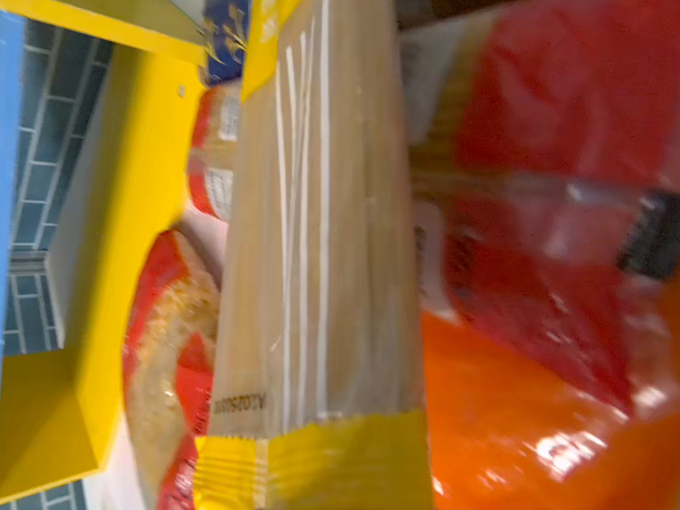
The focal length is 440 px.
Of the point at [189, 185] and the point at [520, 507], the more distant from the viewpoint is the point at [189, 185].
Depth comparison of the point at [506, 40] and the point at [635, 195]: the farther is the point at [506, 40].
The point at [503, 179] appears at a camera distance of 12.0 centimeters.
